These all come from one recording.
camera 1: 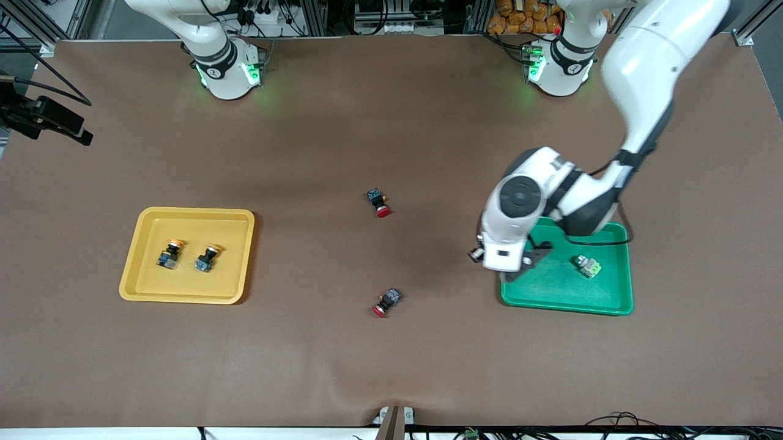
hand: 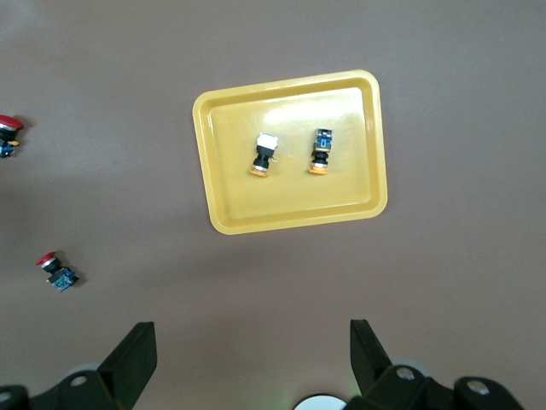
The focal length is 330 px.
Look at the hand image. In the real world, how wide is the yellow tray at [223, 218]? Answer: 33.6 centimeters.
